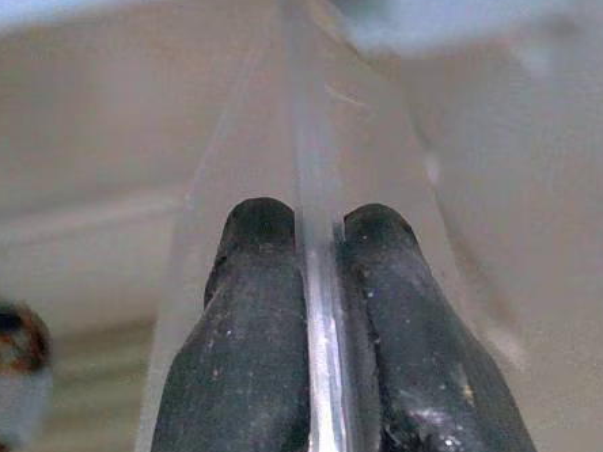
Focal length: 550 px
lens-to-spot at pixel (227, 291) distance	6.8 centimetres
depth of the spot at pixel (177, 376)	6.1 centimetres
lens-to-spot at pixel (269, 308) distance	6.4 centimetres
the spot at pixel (330, 287) depth	7.5 centimetres
the spot at pixel (268, 314) z distance from camera	6.4 centimetres
the spot at pixel (476, 357) z distance from camera	6.4 centimetres
the spot at pixel (367, 371) distance to camera	6.3 centimetres
